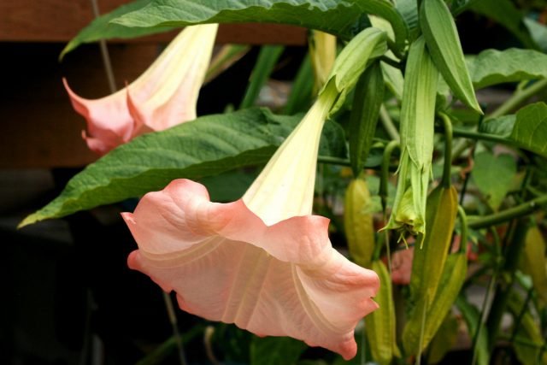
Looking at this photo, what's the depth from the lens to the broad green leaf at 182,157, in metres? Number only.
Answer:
0.71
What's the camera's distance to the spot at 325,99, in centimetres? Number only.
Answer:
64
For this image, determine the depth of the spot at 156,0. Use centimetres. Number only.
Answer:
63
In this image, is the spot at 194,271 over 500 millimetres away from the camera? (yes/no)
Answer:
Yes
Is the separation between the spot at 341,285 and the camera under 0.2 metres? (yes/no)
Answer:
No
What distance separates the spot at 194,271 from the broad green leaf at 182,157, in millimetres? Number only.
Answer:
85
